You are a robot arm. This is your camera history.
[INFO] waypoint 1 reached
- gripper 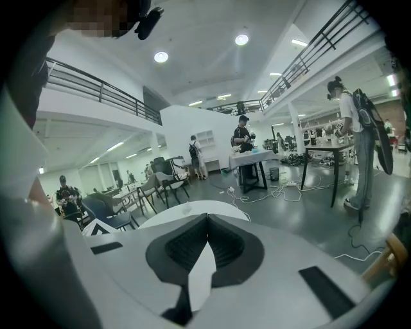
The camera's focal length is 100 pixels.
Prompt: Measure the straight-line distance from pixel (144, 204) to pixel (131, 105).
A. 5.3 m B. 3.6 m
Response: B. 3.6 m

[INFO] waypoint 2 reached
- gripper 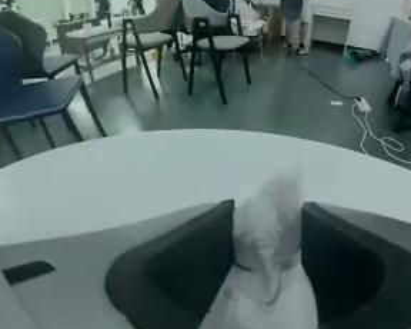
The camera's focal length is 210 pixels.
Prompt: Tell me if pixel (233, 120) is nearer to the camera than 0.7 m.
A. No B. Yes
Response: A. No

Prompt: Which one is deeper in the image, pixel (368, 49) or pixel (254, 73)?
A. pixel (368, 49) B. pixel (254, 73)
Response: A. pixel (368, 49)

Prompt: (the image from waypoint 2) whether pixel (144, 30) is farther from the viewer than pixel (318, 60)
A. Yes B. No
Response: B. No

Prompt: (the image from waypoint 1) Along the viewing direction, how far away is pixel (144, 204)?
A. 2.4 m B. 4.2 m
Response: A. 2.4 m

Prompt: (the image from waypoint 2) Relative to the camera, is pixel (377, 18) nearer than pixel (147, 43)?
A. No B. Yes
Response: A. No

